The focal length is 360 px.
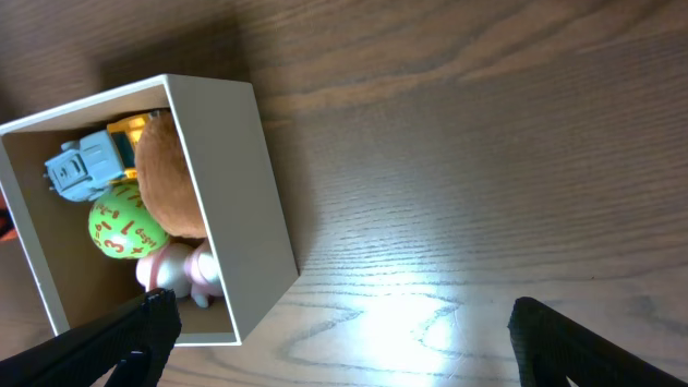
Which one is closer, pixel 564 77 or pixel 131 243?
pixel 564 77

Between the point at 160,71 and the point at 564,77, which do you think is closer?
the point at 564,77

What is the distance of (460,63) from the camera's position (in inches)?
10.28

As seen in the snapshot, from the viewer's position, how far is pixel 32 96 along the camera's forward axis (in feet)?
1.252

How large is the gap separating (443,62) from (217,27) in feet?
0.641

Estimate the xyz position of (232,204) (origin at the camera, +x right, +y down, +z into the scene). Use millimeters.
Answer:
(-82, 8, 259)

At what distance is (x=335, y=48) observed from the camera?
283mm

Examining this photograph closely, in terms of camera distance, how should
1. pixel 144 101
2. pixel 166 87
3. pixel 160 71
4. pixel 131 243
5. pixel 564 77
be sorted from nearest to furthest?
pixel 166 87 → pixel 564 77 → pixel 144 101 → pixel 131 243 → pixel 160 71

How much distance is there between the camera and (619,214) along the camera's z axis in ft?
0.835

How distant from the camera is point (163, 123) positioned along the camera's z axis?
10.08 inches

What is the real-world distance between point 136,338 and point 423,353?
0.295 meters

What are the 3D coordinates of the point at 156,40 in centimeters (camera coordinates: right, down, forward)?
(-17.5, -14.2, 32.5)

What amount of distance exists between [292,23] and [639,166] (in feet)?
0.914

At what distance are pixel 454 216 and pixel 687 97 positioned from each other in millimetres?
167

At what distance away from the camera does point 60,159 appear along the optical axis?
0.293m

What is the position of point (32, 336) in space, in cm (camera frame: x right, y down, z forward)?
(-42.9, 19.7, 48.0)

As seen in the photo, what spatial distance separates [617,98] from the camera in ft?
0.786

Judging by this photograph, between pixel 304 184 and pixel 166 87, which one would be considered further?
pixel 304 184

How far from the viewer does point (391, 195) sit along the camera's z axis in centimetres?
29.8

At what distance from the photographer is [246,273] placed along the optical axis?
264 mm

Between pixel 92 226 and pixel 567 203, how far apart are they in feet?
1.248

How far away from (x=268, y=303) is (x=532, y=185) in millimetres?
225

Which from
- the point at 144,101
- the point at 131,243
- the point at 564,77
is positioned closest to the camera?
the point at 564,77
